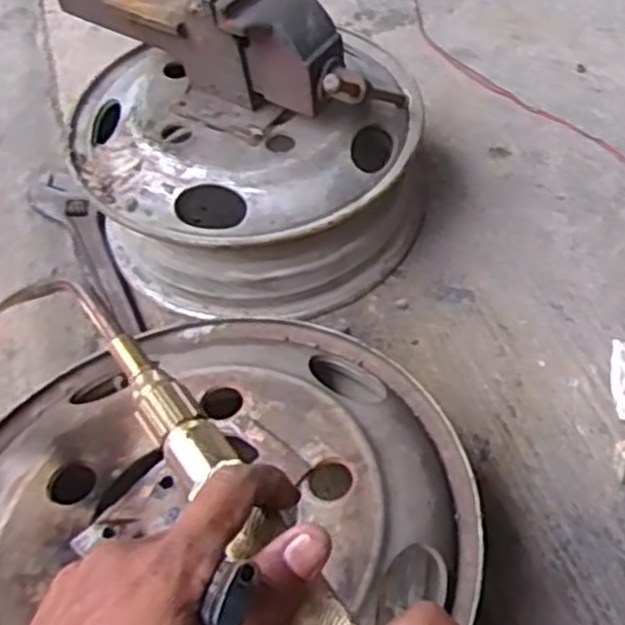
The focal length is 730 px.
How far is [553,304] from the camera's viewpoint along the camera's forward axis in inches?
37.65

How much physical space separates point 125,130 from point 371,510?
0.575 m

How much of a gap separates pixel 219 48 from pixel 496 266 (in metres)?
0.458

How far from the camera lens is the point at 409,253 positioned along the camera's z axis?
3.392 ft

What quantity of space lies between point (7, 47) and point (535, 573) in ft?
4.212

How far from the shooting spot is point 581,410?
860 millimetres

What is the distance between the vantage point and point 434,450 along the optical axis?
2.183 ft

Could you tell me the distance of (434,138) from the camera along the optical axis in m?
1.172

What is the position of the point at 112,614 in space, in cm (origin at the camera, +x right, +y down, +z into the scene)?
(-6.5, 10.4, 29.8)

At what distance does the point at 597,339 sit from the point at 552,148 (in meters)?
0.377

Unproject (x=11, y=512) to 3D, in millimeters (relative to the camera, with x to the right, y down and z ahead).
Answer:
(-215, 145, 648)

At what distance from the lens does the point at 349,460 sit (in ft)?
2.068

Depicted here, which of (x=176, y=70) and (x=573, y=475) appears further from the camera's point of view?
(x=176, y=70)

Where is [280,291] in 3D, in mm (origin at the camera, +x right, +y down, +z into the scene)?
(-32, -32, 975)

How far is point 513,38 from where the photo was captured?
52.71 inches

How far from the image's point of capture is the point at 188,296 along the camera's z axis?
101.0 centimetres

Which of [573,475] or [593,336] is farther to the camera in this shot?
[593,336]

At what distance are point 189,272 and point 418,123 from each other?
349mm

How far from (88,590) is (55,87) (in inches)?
49.36

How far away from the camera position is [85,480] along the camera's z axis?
660mm
